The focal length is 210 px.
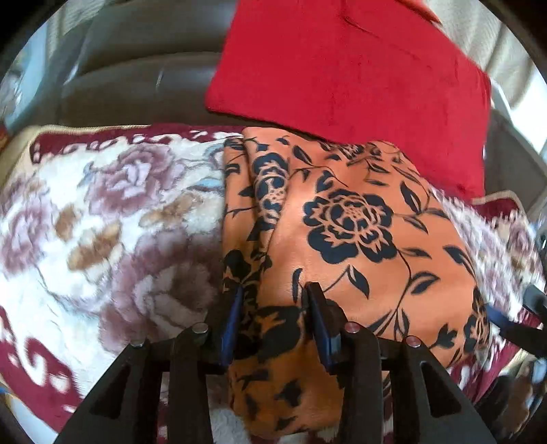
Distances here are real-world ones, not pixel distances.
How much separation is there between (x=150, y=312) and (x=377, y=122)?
465mm

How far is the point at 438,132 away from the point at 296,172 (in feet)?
1.558

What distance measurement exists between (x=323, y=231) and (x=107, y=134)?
39.1cm

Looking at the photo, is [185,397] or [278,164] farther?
[278,164]

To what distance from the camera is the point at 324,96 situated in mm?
320

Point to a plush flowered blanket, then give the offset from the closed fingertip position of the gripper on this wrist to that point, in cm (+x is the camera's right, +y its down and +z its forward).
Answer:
(103, 212), offset (-16.7, -5.6, 2.9)

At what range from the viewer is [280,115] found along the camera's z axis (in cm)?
33.3

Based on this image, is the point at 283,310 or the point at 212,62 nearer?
the point at 283,310

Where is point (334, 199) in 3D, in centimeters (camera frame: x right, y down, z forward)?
(4.4, -2.4, 14.3)

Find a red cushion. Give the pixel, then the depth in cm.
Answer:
(349, 68), 29.2 cm

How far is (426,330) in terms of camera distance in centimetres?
9.5

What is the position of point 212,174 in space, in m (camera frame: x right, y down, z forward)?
(-0.059, -0.059, 0.198)

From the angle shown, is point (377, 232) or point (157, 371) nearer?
point (157, 371)

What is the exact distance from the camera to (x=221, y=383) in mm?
101

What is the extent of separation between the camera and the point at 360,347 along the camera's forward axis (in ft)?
0.206

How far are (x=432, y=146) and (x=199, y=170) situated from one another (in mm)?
508

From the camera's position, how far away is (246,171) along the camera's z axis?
0.163 metres

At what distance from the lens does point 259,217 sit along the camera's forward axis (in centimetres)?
13.0

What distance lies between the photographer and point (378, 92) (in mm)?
314
